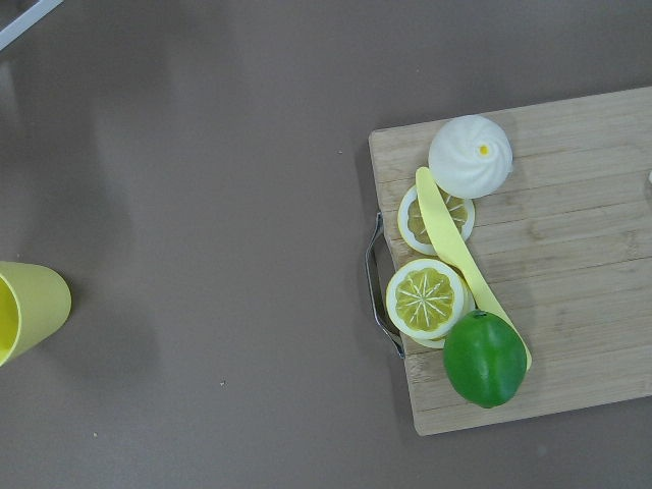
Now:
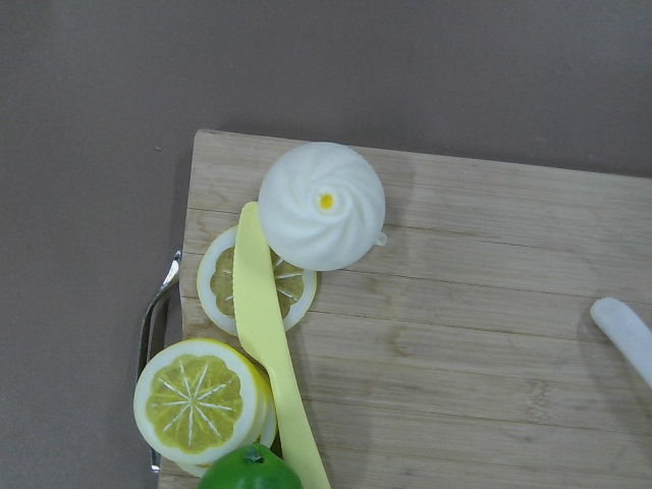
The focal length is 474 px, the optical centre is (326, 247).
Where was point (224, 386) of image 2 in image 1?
[439, 284]
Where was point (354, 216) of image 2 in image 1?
[500, 155]
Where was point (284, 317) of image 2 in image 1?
[461, 234]
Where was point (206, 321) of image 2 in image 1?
[410, 251]
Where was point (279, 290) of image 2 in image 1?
[453, 218]
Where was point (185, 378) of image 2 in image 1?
[414, 286]
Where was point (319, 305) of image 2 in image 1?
[479, 221]
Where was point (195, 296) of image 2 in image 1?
[399, 238]
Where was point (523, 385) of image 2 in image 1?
[619, 237]
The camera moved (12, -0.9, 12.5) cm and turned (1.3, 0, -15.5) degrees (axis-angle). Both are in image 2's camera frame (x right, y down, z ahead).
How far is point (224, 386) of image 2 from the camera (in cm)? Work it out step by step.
Match in image 1: (439, 284)
Lens distortion: small
Without the rotation = (439, 284) rotated by (-1.3, 0, 15.5) degrees = (424, 324)
Shift in x = 424 - 224 = 200 px
Pixels from centre = 424 - 326 = 98 px
Depth = (focal length * move right - pixels from centre * move ahead) / shift = (474 * 12 - 98 * 12.5) / 200 = (5688 - 1225) / 200 = 4463 / 200 = 22.3 cm
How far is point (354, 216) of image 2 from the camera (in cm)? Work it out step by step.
Match in image 1: (500, 155)
Lens distortion: small
Without the rotation = (500, 155) rotated by (-1.3, 0, 15.5) degrees = (516, 216)
Shift in x = 516 - 354 = 162 px
Pixels from centre = 516 - 326 = 190 px
Depth = (focal length * move right - pixels from centre * move ahead) / shift = (474 * 12 - 190 * 12.5) / 162 = (5688 - 2375) / 162 = 3313 / 162 = 20.5 cm
